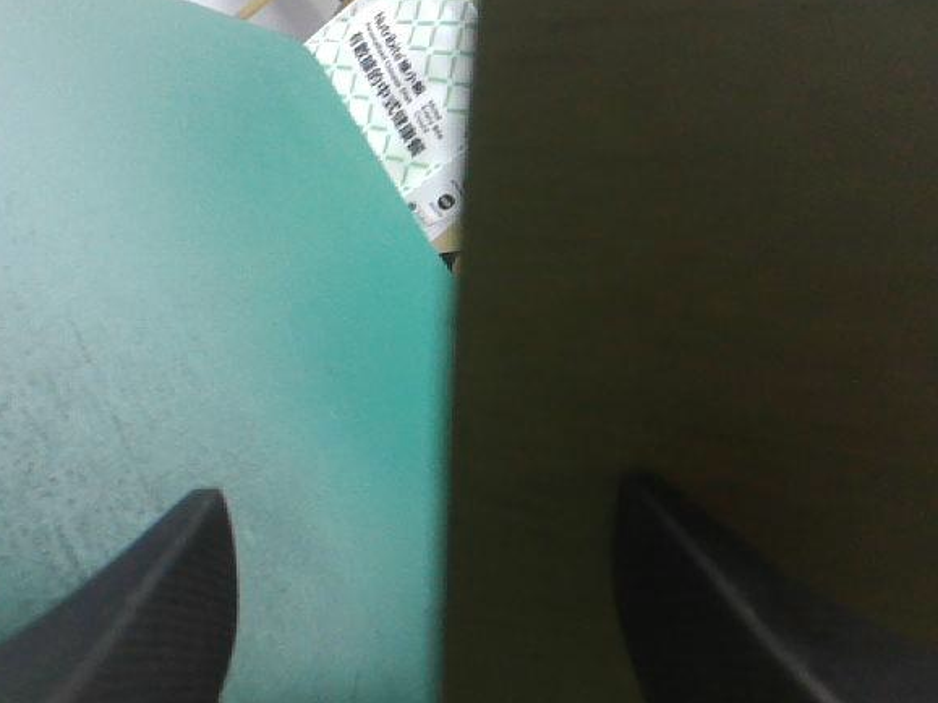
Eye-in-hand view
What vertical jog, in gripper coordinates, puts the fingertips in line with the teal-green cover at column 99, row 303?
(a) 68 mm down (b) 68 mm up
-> a
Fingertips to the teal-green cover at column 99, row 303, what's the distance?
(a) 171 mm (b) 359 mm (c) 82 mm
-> b
